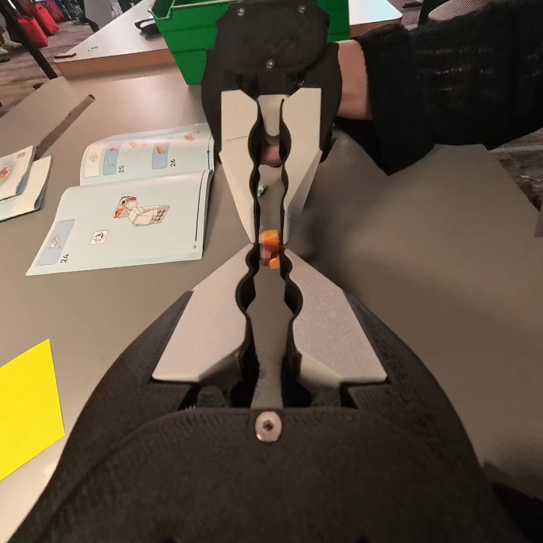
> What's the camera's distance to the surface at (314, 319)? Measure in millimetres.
83 millimetres.
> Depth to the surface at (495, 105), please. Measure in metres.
0.230 metres.
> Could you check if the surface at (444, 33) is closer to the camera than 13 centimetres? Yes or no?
No.
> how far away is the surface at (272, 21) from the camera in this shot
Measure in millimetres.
148 millimetres.
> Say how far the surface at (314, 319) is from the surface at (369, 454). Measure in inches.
1.6 inches.
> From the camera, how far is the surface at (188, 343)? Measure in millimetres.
73 millimetres.
